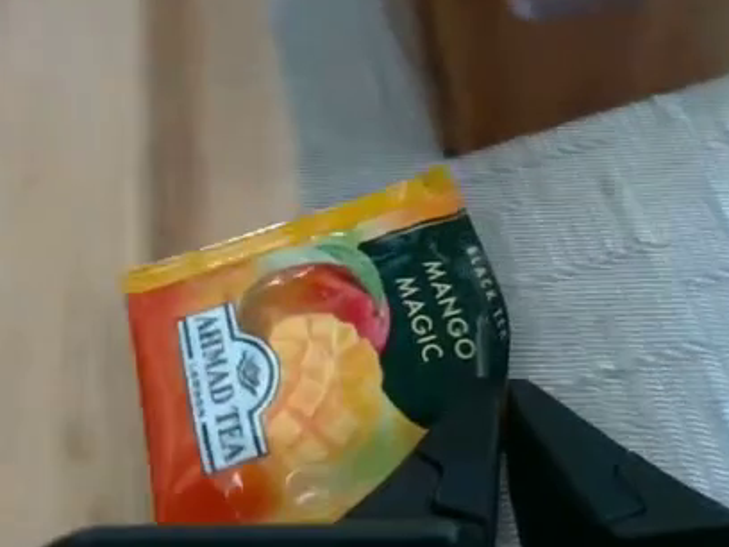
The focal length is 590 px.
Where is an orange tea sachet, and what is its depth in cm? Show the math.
Position in the image: (322, 329)
Edges: (145, 425), (502, 305)
Size in the image = √((502 − 145)² + (425 − 305)²) = 377 px
Physical size ≈ 7.1 cm
Depth = focal length × physical size ÷ size in the image = 590 × 7.1 ÷ 377 = 11.1 cm
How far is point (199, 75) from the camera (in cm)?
17.2
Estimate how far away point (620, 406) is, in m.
0.11
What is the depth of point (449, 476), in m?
0.07
